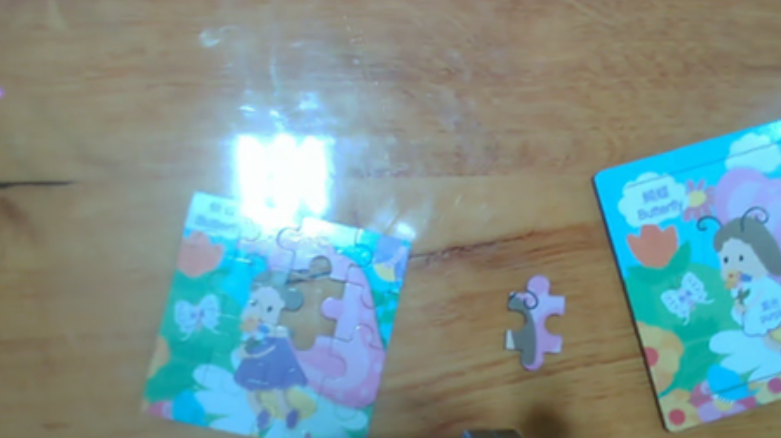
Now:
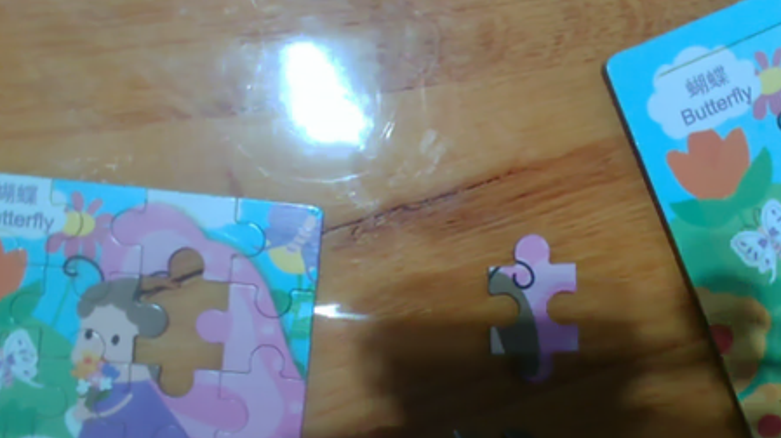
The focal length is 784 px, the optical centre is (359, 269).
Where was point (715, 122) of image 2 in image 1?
[658, 220]
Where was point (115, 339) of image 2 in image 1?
[269, 309]
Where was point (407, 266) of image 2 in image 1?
[459, 286]
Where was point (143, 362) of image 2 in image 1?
[284, 325]
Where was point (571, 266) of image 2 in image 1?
[561, 298]
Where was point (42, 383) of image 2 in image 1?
[220, 331]
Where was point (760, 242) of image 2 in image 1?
[680, 298]
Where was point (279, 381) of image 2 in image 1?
[369, 349]
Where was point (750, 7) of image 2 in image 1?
[685, 153]
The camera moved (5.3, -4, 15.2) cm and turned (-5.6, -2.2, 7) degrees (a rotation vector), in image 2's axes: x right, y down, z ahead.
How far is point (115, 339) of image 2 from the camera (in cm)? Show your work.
Same point in image 1: (269, 309)
Lens distortion: small
Without the rotation = (269, 309) rotated by (5.6, 2.2, -7) degrees = (300, 241)
Disparity in x = 300 - 115 = 185 px
Pixels from centre = 300 - 359 = -59 px
Depth = (focal length * move right - pixels from centre * move ahead) / disparity = (784 * 5.3 - (-59) * 15.2) / 185 = (4155.2 - (-896.8)) / 185 = 5052 / 185 = 27.3 cm
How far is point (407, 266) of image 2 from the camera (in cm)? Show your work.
Same point in image 1: (459, 286)
Lens distortion: small
Without the rotation = (459, 286) rotated by (5.6, 2.2, -7) degrees = (487, 195)
Disparity in x = 487 - 407 = 80 px
Pixels from centre = 487 - 359 = 128 px
Depth = (focal length * move right - pixels from centre * move ahead) / disparity = (784 * 5.3 - 128 * 15.2) / 80 = (4155.2 - 1945.6) / 80 = 2209.6 / 80 = 27.6 cm
